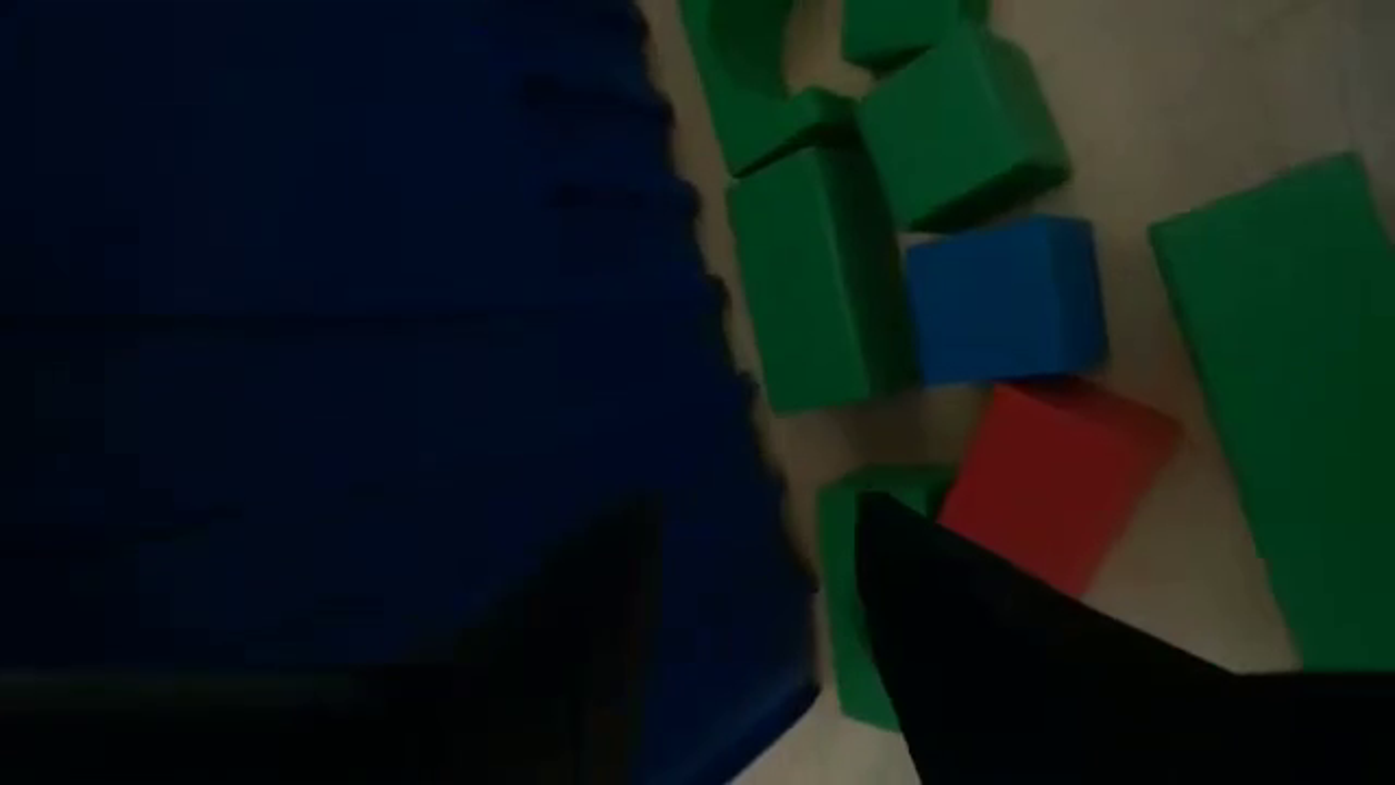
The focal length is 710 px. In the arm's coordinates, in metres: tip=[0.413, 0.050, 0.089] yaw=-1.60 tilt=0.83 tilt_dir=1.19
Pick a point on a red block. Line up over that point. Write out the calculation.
Red block: pixel (1073, 448)
Spot straight below the gripper: (945, 470)
Error right in the picture: about 0.026 m
Error up in the picture: about 0.007 m
Picture right, in the arm's axes = (cos(yaw), sin(yaw)) = (cos(-1.60), sin(-1.60)) = (-0.029, -1.000)
Picture up, in the arm's axes = (-sin(yaw), cos(yaw)) = (1.000, -0.029)
Move = error right * picture right + error up * picture up = 0.026 * (-0.029, -1.000) + 0.007 * (1.000, -0.029) = (0.006, -0.026) m
New position = tip + move = (0.413, 0.050) + (0.006, -0.026) = (0.419, 0.024) m
Distance to move = sqrt(0.006^2 + (-0.026)^2) = 0.027 m
Lined up to begin with (within 0.02 m)? 0.027 >= 0.02, so no
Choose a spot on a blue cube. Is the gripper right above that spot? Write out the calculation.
Blue cube: pixel (1005, 280)
Spot straight below the gripper: (945, 470)
Error right in the picture: about 0.013 m
Error up in the picture: about 0.038 m
Picture right, in the arm's axes = (cos(yaw), sin(yaw)) = (cos(-1.60), sin(-1.60)) = (-0.029, -1.000)
Picture up, in the arm's axes = (-sin(yaw), cos(yaw)) = (1.000, -0.029)
Move = error right * picture right + error up * picture up = 0.013 * (-0.029, -1.000) + 0.038 * (1.000, -0.029) = (0.038, -0.014) m
New position = tip + move = (0.413, 0.050) + (0.038, -0.014) = (0.451, 0.036) m
Distance to move = sqrt(0.038^2 + (-0.014)^2) = 0.040 m
Lined up (within 0.02 m)? 0.040 >= 0.02, so no
